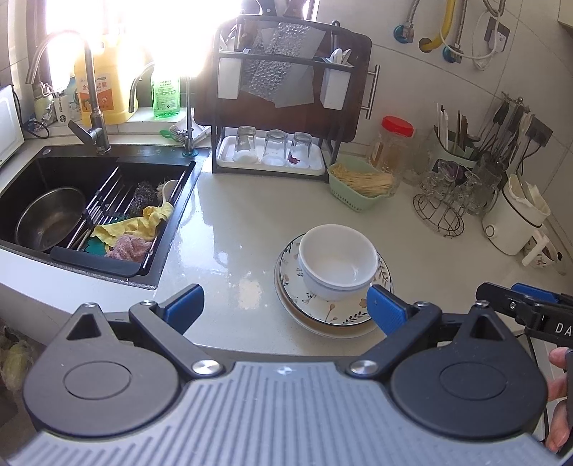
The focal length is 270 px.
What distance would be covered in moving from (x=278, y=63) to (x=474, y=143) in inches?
26.12

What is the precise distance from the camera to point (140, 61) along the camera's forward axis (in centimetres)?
65.1

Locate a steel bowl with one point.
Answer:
(50, 218)

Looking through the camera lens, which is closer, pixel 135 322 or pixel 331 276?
pixel 135 322

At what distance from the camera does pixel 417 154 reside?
2.196ft

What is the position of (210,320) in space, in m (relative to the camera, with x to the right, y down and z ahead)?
(-0.113, 0.141, 0.371)

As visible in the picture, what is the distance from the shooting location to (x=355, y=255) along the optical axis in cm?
41.7

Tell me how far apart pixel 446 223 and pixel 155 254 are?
0.696 metres

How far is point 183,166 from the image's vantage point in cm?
63.7

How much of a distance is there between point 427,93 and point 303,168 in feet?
1.424

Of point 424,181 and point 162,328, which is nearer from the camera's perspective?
point 162,328

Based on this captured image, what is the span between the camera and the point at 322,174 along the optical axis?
653 mm

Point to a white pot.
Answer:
[512,218]

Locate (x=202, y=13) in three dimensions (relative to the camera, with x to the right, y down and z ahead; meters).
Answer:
(-0.225, -0.572, 0.529)

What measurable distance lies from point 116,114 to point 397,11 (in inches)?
33.27

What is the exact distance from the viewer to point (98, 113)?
55.8cm

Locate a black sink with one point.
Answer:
[32, 176]

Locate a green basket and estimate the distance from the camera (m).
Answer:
(359, 186), 0.578 m

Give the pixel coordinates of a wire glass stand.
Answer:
[444,204]

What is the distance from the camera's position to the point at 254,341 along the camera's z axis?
1.181ft

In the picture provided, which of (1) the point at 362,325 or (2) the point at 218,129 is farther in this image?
(2) the point at 218,129

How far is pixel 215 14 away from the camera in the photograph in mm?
475
